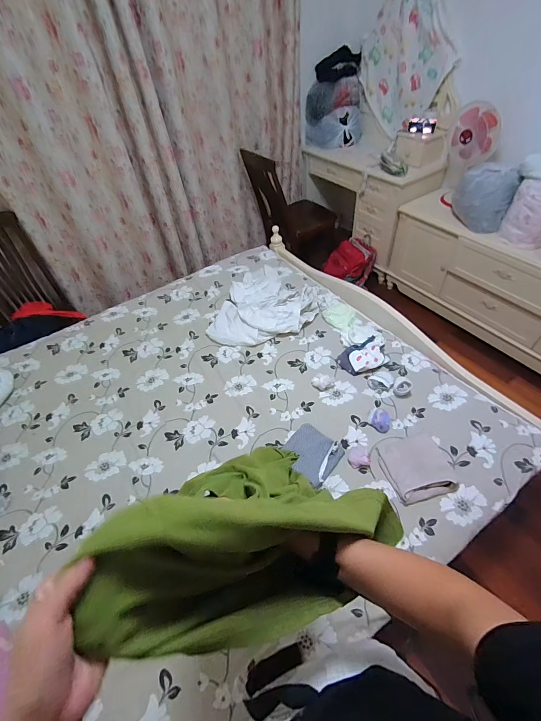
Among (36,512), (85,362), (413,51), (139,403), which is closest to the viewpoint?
(36,512)

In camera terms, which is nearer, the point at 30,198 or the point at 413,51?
the point at 30,198

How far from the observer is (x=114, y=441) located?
4.258 ft

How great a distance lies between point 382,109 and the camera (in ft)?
7.418

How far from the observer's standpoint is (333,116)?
89.06 inches

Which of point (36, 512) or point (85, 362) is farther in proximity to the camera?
point (85, 362)

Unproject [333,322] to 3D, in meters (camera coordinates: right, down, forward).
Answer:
(0.296, -0.182, 1.574)

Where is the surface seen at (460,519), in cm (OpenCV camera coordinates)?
(57.1, 47.9, 100.4)

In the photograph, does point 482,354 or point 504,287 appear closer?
point 504,287

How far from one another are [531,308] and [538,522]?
1.046 m

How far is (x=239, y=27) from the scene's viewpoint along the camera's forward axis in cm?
181.9

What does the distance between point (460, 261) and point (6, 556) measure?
245.1 centimetres

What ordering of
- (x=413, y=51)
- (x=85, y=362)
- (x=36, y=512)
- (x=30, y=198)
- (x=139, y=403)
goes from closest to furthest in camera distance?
(x=36, y=512)
(x=139, y=403)
(x=85, y=362)
(x=30, y=198)
(x=413, y=51)

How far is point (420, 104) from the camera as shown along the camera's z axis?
204.9 centimetres

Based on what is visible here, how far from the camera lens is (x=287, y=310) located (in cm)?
156.0

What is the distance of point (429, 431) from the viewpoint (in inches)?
46.89

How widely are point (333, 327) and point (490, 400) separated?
0.691 meters

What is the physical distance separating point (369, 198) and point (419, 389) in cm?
153.2

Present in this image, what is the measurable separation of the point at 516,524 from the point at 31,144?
2779 mm

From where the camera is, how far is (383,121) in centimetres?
229.1

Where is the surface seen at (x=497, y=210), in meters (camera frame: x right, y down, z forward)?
(1.180, -0.780, 1.735)

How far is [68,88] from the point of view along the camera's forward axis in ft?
5.178

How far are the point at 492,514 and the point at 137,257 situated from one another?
7.553ft
